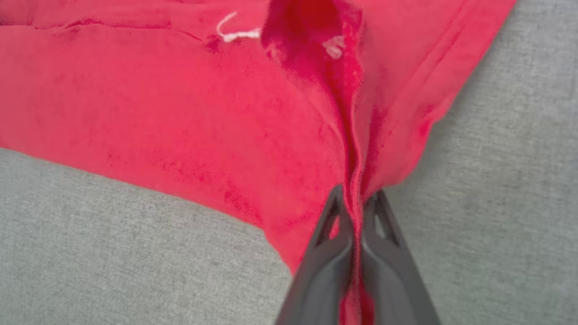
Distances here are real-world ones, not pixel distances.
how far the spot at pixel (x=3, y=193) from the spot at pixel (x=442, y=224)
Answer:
roughly 261 millimeters
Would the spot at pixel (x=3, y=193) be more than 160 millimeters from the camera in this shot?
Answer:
yes
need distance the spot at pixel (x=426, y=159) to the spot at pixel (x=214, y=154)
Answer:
roughly 102 millimeters
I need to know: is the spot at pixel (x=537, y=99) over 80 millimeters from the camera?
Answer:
yes
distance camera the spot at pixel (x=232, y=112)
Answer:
roughly 177 millimeters
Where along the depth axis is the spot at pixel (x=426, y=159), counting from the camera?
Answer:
roughly 142 millimeters
